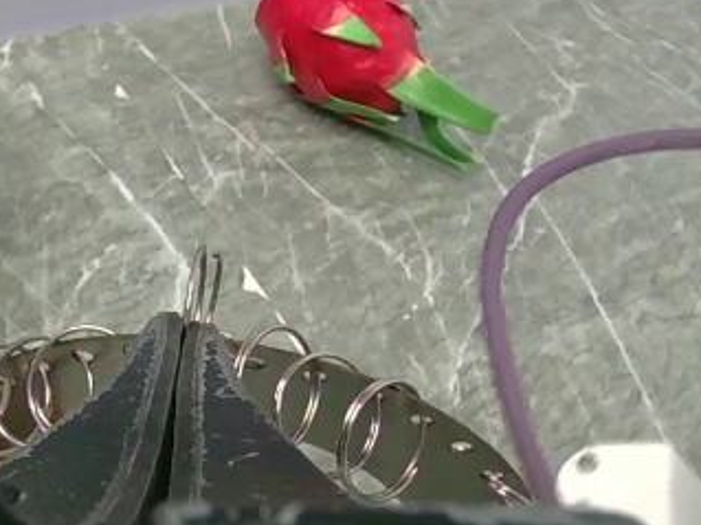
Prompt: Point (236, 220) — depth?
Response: Approximately 530 mm.

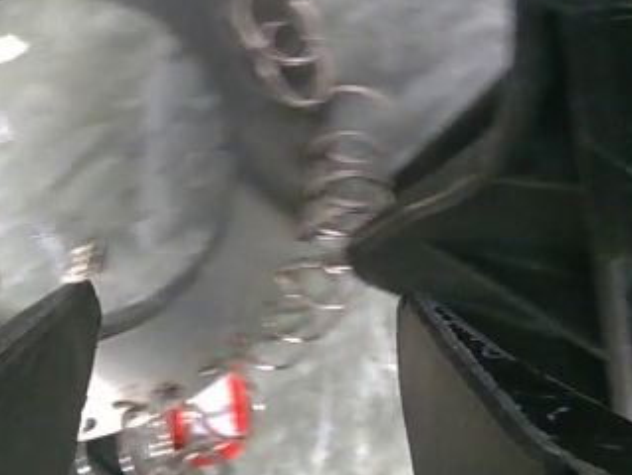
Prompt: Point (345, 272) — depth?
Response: Approximately 226 mm.

